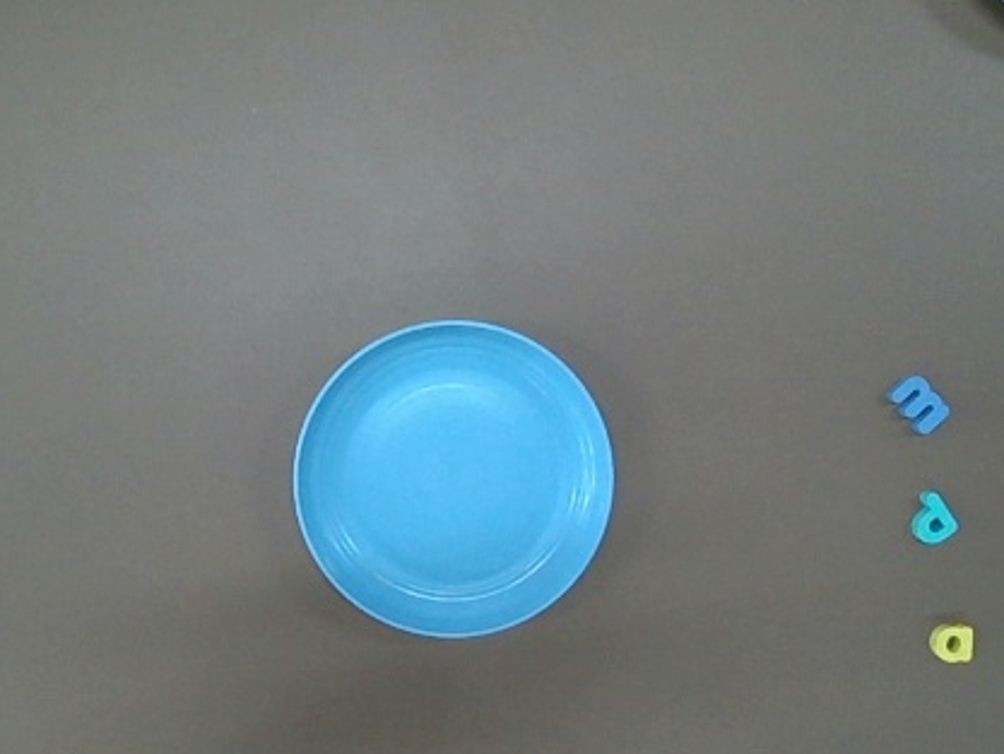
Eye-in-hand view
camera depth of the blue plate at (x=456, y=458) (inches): 23
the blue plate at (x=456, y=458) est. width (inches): 8
